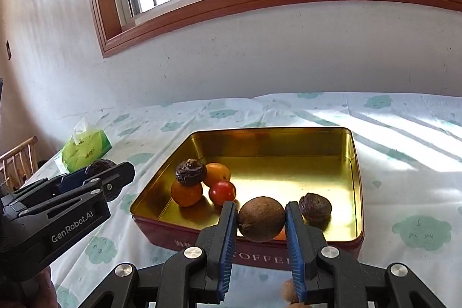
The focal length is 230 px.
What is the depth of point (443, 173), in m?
0.242
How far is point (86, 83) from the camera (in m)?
0.926
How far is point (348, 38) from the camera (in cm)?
52.8
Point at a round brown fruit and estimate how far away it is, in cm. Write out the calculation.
Pixel: (262, 219)
Edges: (261, 196), (261, 242)
Apparent span = 242 - 196 = 46 px
Physical span: about 2.4 cm
Depth = focal length * physical span / apparent span = 230 * 2.4 / 46 = 12.0 cm
